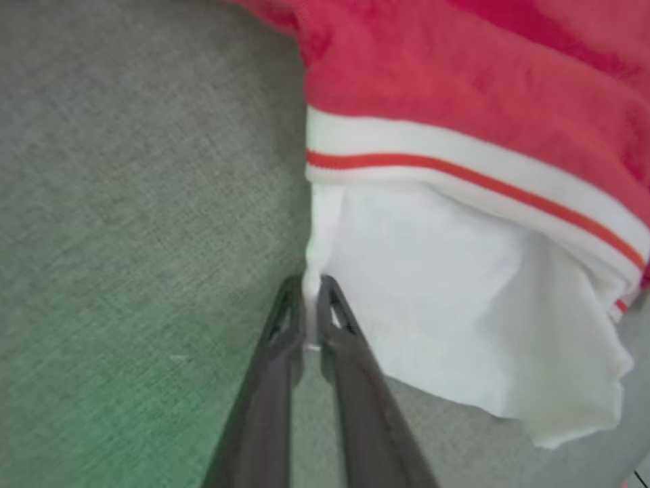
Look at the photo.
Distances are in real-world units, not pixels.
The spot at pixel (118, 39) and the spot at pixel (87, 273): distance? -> 6.9 cm
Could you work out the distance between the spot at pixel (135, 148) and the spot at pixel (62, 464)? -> 10.0 cm
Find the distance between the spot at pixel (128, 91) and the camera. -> 9.3 cm
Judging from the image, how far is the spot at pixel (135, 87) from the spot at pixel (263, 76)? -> 3.7 cm
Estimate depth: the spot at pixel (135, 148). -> 9.5 cm
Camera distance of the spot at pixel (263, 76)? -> 10.2 cm
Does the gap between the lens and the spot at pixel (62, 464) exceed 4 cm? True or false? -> true
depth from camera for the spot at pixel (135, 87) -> 9.3 cm
